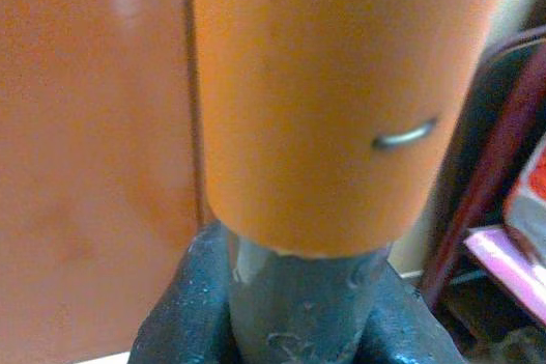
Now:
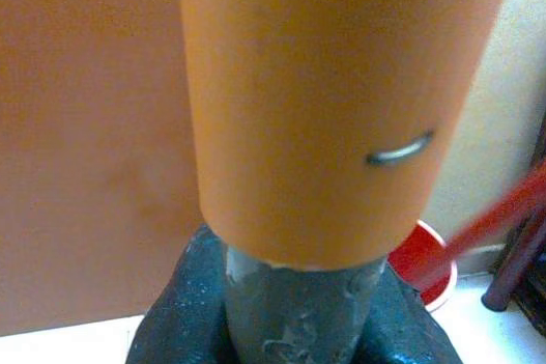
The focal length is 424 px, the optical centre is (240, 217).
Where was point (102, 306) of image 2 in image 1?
[26, 359]
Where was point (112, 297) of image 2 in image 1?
[38, 348]
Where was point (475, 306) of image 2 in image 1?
hidden
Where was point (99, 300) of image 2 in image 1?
[24, 353]
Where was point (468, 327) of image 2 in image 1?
hidden
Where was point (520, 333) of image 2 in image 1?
hidden
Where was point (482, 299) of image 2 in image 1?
hidden
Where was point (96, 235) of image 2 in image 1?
[17, 286]
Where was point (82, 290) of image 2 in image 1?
[3, 344]
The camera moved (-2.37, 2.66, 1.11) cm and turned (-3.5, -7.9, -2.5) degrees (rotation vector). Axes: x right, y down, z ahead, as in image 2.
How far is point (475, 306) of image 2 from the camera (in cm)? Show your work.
Same point in image 1: hidden, so can't triangulate
Depth ≈ 91.2 cm
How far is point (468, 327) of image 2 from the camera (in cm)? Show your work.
Same point in image 1: hidden, so can't triangulate
Depth ≈ 88.1 cm
